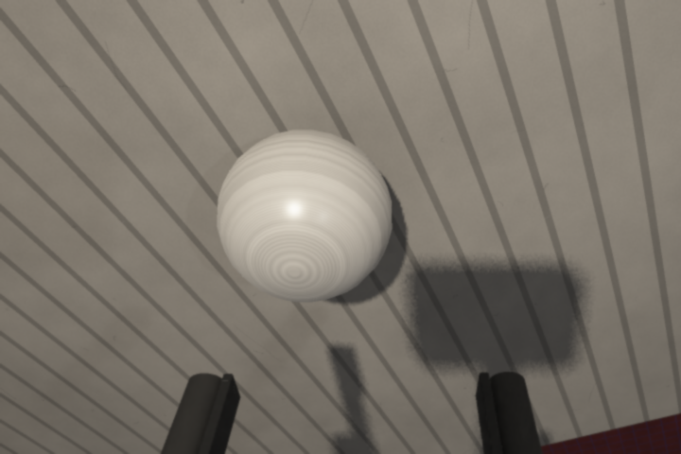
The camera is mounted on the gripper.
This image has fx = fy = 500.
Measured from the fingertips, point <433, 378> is nineteen centimetres away.
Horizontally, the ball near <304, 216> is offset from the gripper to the left.
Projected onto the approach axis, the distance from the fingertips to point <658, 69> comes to twelve centimetres.
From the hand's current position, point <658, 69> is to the right.
